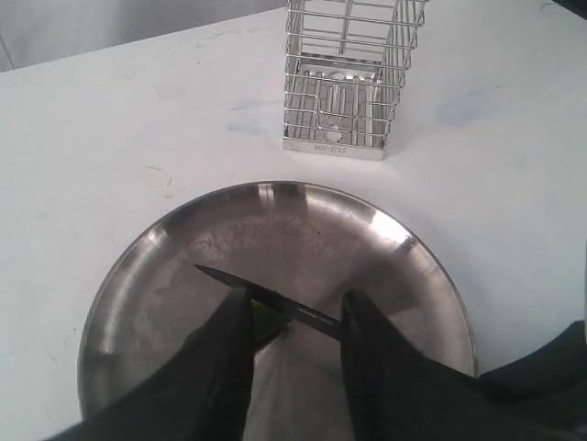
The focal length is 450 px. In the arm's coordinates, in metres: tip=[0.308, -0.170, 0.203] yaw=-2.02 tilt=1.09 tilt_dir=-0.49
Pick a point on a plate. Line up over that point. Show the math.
Plate: pixel (306, 241)
Where the gripper would land: below the picture
Error right in the picture ≈ 0.026 m
Error up in the picture ≈ 0.166 m
Picture right, in the arm's axes = (cos(yaw), sin(yaw)) = (cos(-2.02), sin(-2.02)) = (-0.434, -0.901)
Picture up, in the arm's axes = (-sin(yaw), cos(yaw)) = (0.901, -0.434)
Move = error right · picture right + error up · picture up = 0.026 · (-0.434, -0.901) + 0.166 · (0.901, -0.434) = (0.138, -0.095) m
New position = tip + move = (0.308, -0.170) + (0.138, -0.095) = (0.446, -0.265) m
Distance to move = √(0.138² + (-0.095)²) = 0.168 m
Lined up before the move (within 0.02 m)? 0.168 ≥ 0.02, so no
